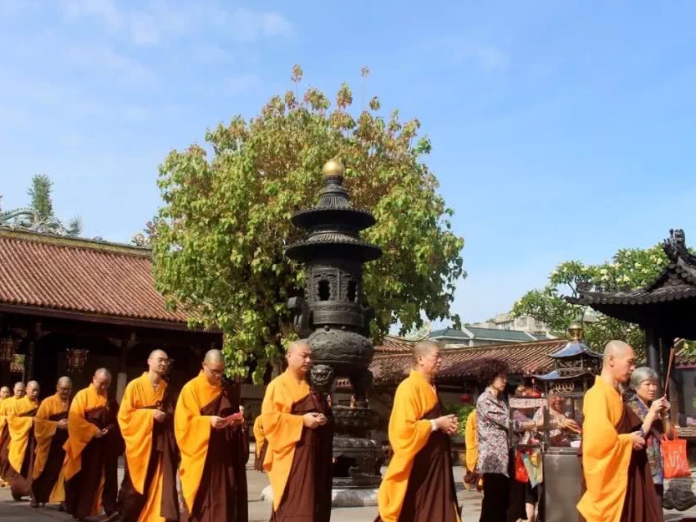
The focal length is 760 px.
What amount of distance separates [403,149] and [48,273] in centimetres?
1127

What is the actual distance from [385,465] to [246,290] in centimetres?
533

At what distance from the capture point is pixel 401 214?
47.3 ft

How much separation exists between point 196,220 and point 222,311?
6.33ft

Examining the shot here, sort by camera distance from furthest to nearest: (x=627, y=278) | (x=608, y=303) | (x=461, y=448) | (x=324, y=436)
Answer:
1. (x=627, y=278)
2. (x=461, y=448)
3. (x=608, y=303)
4. (x=324, y=436)

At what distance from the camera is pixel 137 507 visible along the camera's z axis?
6.63 m

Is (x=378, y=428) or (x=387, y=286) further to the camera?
(x=378, y=428)

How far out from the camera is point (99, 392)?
25.9ft

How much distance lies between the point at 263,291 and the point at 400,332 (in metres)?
3.03

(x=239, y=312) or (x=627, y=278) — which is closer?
(x=239, y=312)

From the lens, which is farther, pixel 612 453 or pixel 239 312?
pixel 239 312

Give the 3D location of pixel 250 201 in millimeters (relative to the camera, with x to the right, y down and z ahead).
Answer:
(-1869, -1134, 14530)

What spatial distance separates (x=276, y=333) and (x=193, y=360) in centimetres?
851

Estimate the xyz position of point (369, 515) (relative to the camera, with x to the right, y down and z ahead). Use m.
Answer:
(0.25, 2.99, 8.94)

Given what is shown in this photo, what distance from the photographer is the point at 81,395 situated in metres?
7.86

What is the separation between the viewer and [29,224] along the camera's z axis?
24391 mm

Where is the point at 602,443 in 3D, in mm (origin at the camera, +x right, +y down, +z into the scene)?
(1493, 1078, 4573)

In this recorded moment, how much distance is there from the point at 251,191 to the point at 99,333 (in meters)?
8.24

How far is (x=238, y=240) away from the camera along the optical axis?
1424 cm

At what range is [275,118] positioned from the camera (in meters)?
15.8

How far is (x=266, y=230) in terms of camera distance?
47.8 ft

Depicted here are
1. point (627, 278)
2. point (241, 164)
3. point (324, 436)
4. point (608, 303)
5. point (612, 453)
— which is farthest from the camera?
point (627, 278)

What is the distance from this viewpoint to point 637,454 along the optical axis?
15.3 feet
